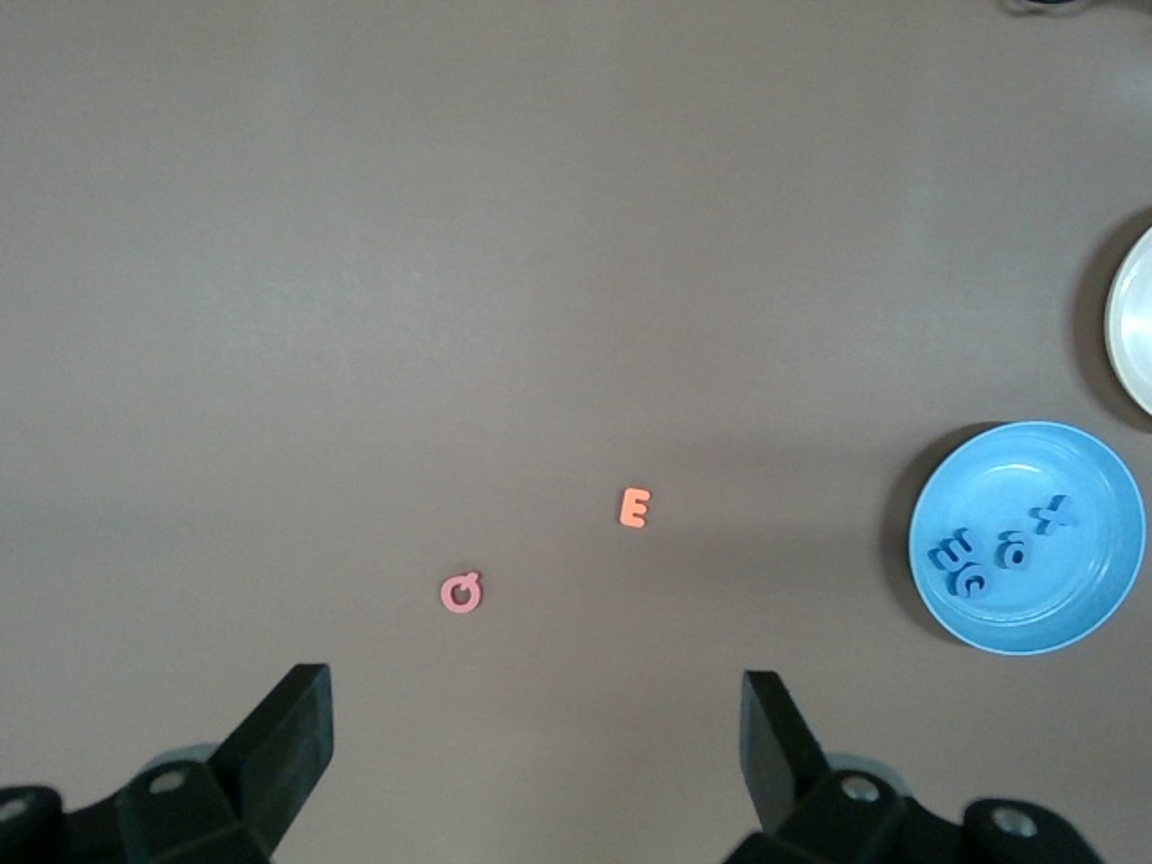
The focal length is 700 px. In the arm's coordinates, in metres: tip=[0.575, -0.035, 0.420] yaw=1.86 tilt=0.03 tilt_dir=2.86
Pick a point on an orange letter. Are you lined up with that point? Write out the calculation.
Orange letter: at (634, 508)
Spot straight below the gripper: (563, 481)
Error right in the picture ≈ 0.060 m
Error up in the picture ≈ -0.023 m
Picture right, in the arm's axes = (cos(yaw), sin(yaw)) = (cos(1.86), sin(1.86)) = (-0.285, 0.958)
Picture up, in the arm's axes = (-sin(yaw), cos(yaw)) = (-0.958, -0.285)
Move = error right × picture right + error up × picture up = 0.060 × (-0.285, 0.958) + (-0.023) × (-0.958, -0.285) = (0.005, 0.064) m
Goal = tip + move = (0.575, -0.035) + (0.005, 0.064) = (0.580, 0.029) m
Length of the move = √(0.005² + 0.064²) = 0.064 m
Lined up (within 0.02 m)? 0.064 ≥ 0.02, so no
